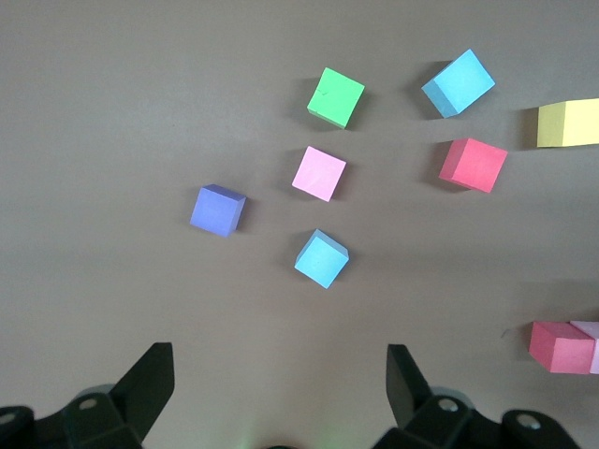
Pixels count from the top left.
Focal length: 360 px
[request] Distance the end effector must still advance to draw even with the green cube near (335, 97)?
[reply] 0.355 metres.
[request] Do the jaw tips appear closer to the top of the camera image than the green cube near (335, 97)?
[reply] No.
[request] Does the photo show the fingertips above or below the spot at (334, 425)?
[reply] Above.
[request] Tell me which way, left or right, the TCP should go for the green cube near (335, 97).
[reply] Right.
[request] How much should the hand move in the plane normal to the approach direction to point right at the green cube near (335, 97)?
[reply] 0.055 metres right, 0.212 metres up.
